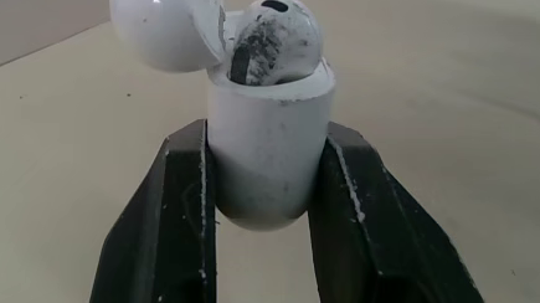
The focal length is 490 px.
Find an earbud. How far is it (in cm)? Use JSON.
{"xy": [277, 49], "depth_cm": 7.2}
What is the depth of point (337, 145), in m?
0.081
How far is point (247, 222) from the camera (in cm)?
8.4
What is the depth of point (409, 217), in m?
0.068
